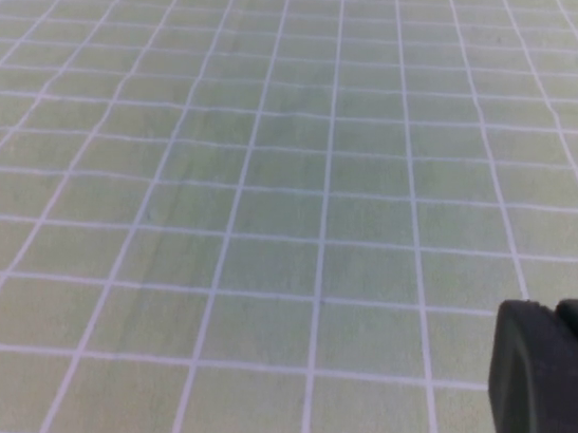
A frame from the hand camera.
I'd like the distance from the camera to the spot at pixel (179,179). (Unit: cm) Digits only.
37.4
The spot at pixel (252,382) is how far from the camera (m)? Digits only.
0.266
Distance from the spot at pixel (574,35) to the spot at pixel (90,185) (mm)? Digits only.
411
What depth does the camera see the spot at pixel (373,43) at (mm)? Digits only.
514
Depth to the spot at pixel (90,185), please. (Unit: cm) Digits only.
36.8
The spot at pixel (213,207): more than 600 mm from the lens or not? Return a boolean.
false
